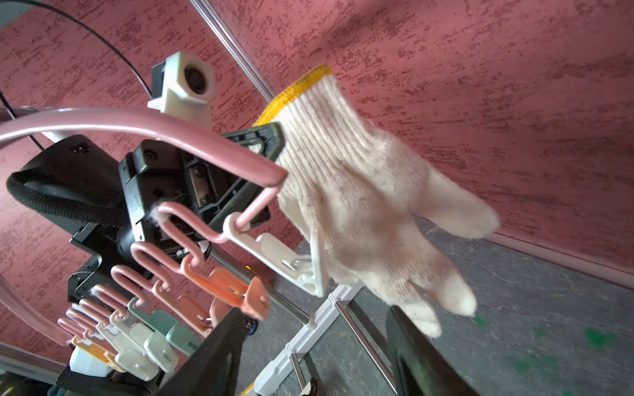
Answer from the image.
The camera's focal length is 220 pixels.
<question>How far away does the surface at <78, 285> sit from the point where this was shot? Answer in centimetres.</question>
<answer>20.9 centimetres</answer>
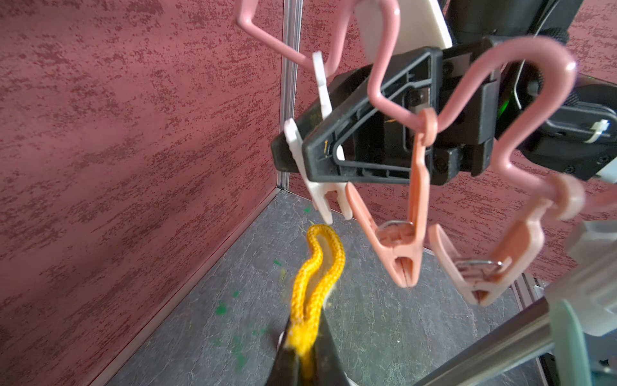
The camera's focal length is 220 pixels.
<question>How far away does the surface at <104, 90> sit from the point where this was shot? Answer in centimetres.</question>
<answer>24.4 centimetres</answer>
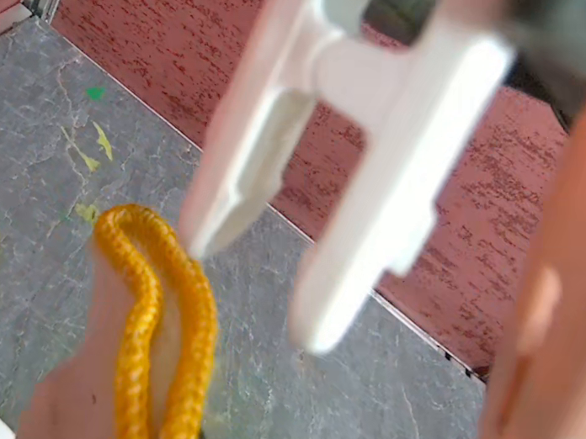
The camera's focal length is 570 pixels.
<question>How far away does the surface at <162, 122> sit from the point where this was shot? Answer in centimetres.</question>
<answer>65.1 centimetres</answer>
